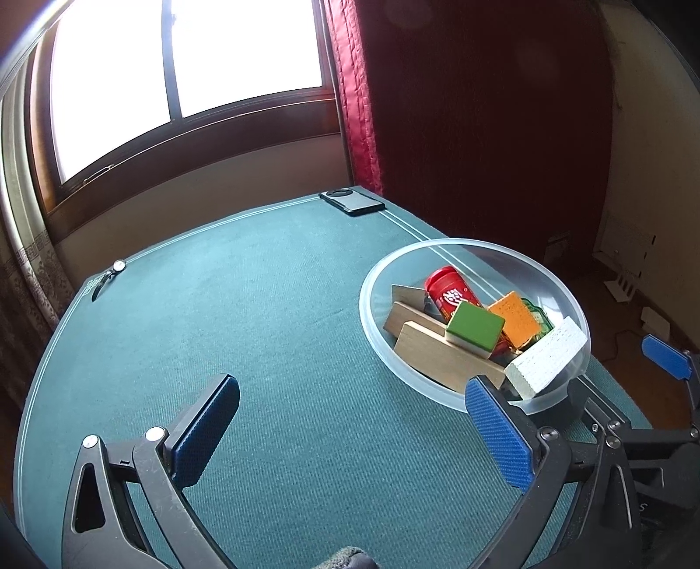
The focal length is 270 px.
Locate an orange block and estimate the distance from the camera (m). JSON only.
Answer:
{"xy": [516, 317], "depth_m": 0.186}

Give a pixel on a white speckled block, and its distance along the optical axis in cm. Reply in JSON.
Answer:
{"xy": [547, 363], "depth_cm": 14.7}

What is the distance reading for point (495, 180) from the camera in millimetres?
632

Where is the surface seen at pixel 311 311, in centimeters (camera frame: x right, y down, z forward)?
(-4.0, 1.5, 27.7)

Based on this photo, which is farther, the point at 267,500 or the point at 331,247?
the point at 331,247

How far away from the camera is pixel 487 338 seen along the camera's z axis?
169mm

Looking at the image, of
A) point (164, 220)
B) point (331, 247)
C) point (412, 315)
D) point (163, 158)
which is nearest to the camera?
point (412, 315)

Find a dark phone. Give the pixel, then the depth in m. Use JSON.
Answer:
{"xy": [352, 201], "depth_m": 0.506}

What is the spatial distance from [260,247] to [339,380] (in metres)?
0.27

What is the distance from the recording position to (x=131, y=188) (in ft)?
1.73

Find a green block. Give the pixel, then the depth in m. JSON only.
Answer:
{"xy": [475, 326], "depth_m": 0.176}

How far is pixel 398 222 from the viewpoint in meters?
0.43

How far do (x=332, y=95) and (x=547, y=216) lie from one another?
35.40 inches

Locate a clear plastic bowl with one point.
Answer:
(565,293)

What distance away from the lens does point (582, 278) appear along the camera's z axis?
123.4 centimetres

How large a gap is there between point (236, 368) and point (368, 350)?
0.12 m

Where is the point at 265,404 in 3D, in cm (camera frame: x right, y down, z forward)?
(-6.8, 8.5, 19.5)

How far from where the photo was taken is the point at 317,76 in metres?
0.66

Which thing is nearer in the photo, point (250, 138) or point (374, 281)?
point (374, 281)

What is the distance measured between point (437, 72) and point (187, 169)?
26.36 inches

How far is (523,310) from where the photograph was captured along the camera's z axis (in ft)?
0.61

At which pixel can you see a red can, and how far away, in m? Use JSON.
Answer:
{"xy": [449, 292], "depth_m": 0.221}

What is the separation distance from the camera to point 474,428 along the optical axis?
16.3 cm
